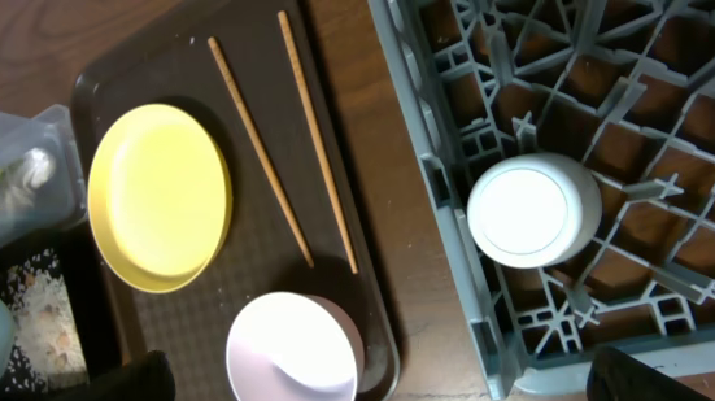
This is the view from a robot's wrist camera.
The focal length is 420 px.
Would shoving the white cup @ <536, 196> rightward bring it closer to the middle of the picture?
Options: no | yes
no
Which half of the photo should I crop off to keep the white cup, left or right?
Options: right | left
left
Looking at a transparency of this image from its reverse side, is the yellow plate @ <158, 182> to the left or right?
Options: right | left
right
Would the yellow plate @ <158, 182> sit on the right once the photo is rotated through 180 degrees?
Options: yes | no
yes
